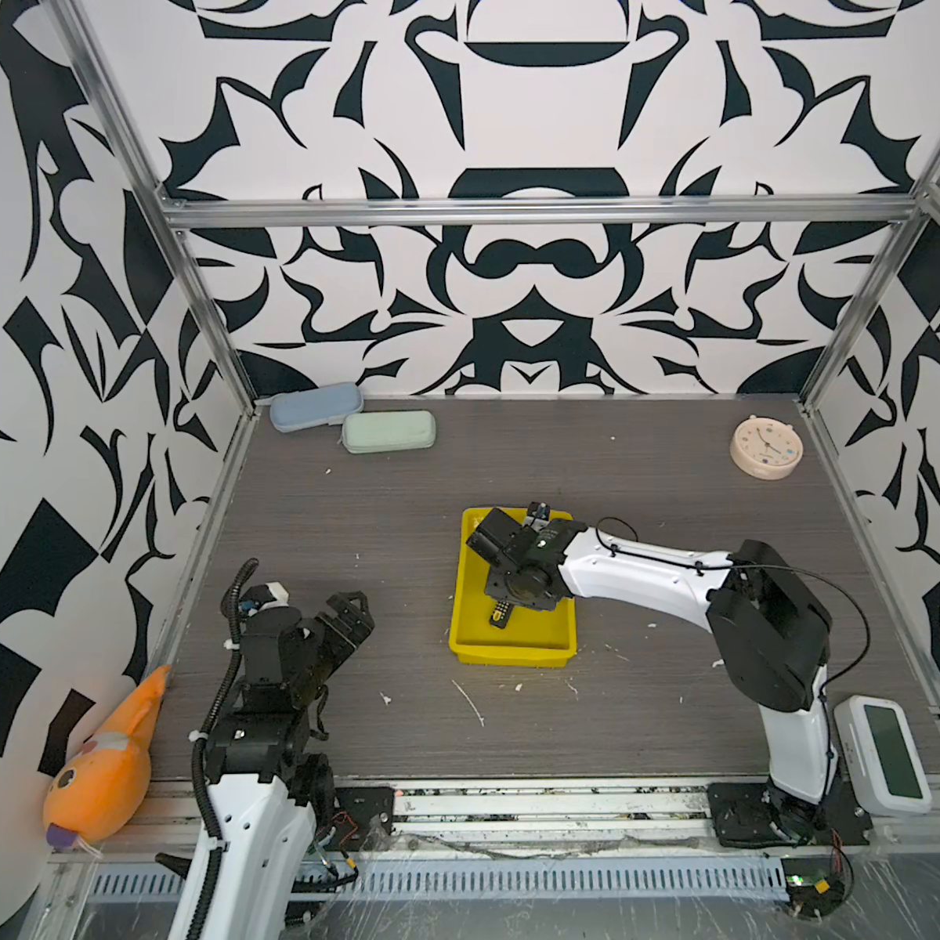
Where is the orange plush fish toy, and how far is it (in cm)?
(98, 789), 68.9 cm
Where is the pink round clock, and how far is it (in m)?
(763, 448), 1.121 m
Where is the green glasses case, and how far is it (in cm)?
(373, 431), 114.3 cm
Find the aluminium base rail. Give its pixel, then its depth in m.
(432, 818), 0.765 m
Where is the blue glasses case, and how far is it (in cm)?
(303, 408), 119.0 cm
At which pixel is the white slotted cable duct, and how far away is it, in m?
(686, 882), 0.714 m
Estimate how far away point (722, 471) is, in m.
1.123
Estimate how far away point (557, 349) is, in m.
1.176
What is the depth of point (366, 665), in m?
0.887
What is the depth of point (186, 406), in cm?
105.8
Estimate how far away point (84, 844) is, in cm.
67.1
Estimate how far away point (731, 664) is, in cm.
52.6
